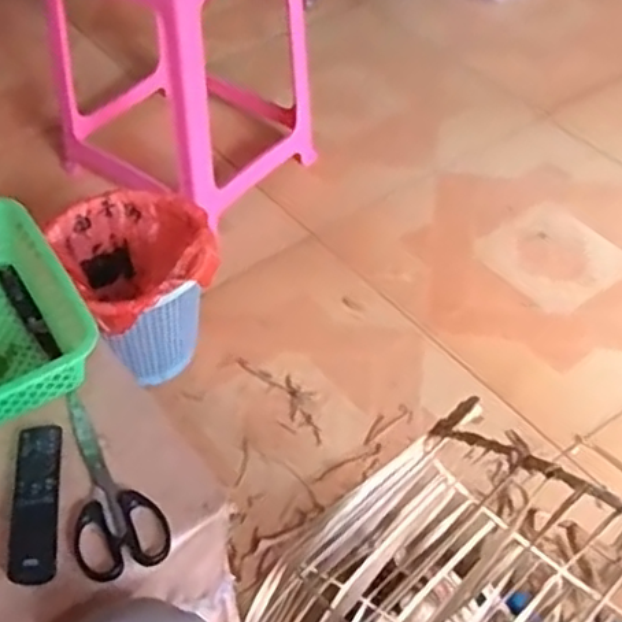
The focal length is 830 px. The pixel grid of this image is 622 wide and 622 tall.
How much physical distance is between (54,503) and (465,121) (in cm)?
131.4

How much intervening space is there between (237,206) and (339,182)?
0.20m

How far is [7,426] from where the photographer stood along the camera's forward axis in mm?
700

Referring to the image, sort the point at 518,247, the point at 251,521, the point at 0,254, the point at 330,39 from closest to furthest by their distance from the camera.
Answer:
the point at 0,254, the point at 251,521, the point at 518,247, the point at 330,39

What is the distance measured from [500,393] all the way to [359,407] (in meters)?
0.23

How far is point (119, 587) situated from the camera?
1.997 ft

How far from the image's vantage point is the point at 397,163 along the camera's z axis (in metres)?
1.63

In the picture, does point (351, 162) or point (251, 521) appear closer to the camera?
point (251, 521)

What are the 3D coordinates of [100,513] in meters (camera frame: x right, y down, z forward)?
(-0.171, 0.164, 0.645)

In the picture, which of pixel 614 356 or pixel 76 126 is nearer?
pixel 614 356

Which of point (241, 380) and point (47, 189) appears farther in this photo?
point (47, 189)

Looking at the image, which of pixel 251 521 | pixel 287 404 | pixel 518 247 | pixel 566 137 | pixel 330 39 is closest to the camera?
pixel 251 521

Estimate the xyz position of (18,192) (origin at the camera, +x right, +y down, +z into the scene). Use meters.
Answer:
(-0.621, -0.249, 1.751)

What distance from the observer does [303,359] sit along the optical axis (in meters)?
1.34

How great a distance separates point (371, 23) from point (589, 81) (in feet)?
1.62

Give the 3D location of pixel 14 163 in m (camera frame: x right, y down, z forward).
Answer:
(-0.627, -0.308, 1.752)

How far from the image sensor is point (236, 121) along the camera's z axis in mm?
1645

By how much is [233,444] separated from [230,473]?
0.167 feet

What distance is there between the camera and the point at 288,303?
1.42 meters

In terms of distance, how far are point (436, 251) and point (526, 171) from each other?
10.20 inches

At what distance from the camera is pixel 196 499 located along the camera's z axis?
662mm

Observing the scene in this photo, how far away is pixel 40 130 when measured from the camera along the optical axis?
1.75 metres

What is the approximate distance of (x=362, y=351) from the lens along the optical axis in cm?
137.2
